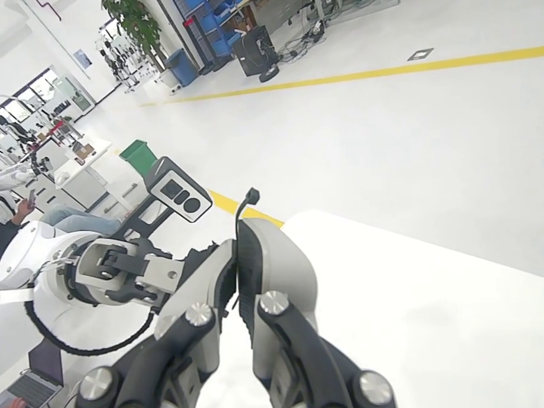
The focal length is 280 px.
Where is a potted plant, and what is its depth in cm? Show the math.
Pixel: (124, 7)
Edges: (124, 31), (148, 11)
Apparent size = √((148 - 124)² + (31 - 11)²) = 31 px
Actual size ≈ 48.7 cm
Depth = focal length × actual size / apparent size = 280 × 48.7 / 31 = 439.9 cm
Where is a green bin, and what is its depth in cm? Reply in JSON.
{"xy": [138, 154], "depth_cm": 244.1}
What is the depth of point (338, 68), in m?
2.532
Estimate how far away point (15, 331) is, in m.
0.268
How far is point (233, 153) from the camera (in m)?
2.504
